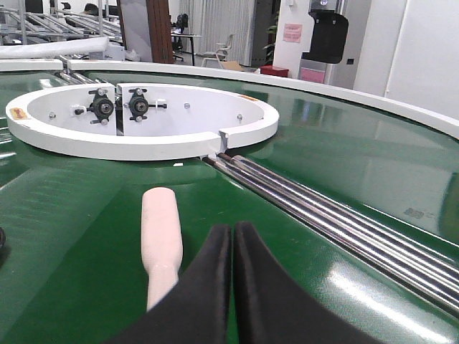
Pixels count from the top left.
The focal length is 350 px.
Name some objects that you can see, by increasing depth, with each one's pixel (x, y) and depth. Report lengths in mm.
- white plastic paddle: [161, 241], 322 mm
- long metal rod: [422, 269], 418 mm
- black metal valve: [102, 107], 1042 mm
- black round object: [102, 107], 1044 mm
- black round object: [138, 106], 1125 mm
- black metal valve: [138, 106], 1125 mm

